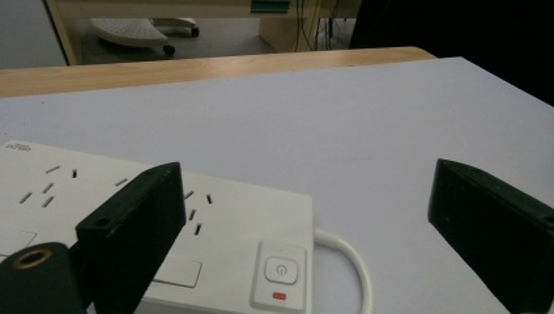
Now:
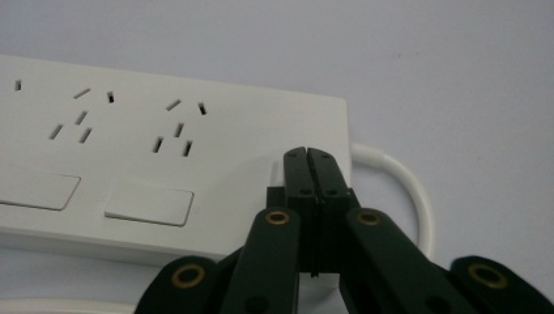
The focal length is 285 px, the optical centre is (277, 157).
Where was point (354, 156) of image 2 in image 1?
[316, 239]
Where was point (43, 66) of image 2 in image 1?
[92, 158]
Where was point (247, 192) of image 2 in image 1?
[240, 265]
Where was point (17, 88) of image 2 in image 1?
[73, 175]
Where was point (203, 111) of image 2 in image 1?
[209, 201]
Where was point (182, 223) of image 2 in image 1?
[193, 285]
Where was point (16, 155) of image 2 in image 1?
[73, 228]
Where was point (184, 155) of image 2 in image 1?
[195, 234]
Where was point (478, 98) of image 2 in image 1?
[410, 197]
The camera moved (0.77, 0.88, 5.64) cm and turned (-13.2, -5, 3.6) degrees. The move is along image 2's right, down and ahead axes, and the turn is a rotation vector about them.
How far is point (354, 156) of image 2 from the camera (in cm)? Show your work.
Match in image 1: (316, 239)
Lens distortion: small
With the camera's turn undone = (316, 239) rotated by (13.2, 5, -3.6) degrees = (343, 169)
Parallax in y = 169 - 156 = 13 px
Pixels from centre = 169 - 157 = 12 px
Depth = (focal length * move down - pixels from centre * move ahead) / parallax = (285 * 0.88 - 12 * 5.64) / 13 = (250.8 - 67.68) / 13 = 183.12 / 13 = 14.1 cm
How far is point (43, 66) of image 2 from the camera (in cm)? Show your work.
Match in image 1: (92, 158)
Lens distortion: small
With the camera's turn undone = (92, 158) rotated by (13.2, 5, -3.6) degrees = (121, 104)
Parallax in x = 121 - 43 = 78 px
Pixels from centre = 121 - 277 = -156 px
Depth = (focal length * move right - pixels from centre * move ahead) / parallax = (285 * 0.77 - (-156) * 5.64) / 78 = (219.45 - (-879.84)) / 78 = 1099.29 / 78 = 14.1 cm
